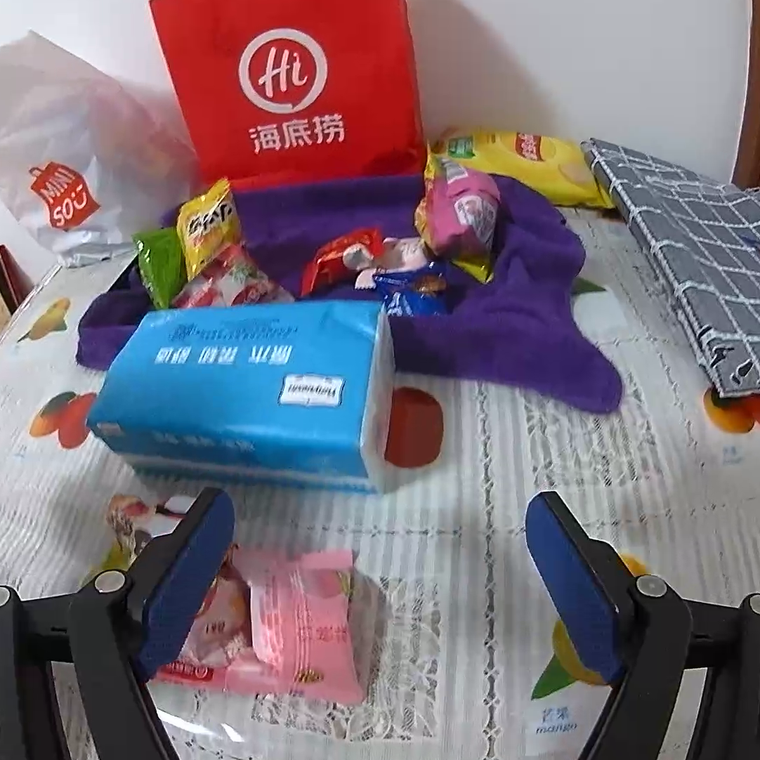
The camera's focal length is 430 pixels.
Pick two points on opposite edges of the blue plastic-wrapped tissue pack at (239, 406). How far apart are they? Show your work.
Actual size ≈ 9.2 cm
Edges: (235, 482), (246, 306)
Size in pixels = √((246 - 235)² + (482 - 306)²) = 176 px
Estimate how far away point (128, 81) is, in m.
0.392
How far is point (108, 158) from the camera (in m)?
0.335
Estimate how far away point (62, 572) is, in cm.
18.6
